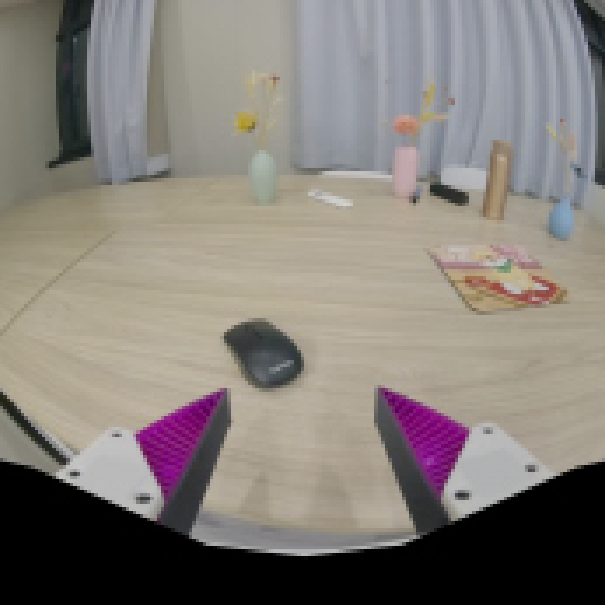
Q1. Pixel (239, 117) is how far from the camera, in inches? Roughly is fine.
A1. 24 inches

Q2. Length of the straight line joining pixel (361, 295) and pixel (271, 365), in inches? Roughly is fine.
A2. 8 inches

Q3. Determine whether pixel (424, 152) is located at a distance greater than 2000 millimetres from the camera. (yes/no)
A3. no

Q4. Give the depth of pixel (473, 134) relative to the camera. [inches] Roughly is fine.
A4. 44 inches

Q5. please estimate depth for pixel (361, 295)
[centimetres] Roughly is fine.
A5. 43 centimetres

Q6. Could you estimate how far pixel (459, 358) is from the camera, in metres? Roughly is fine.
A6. 0.32 metres

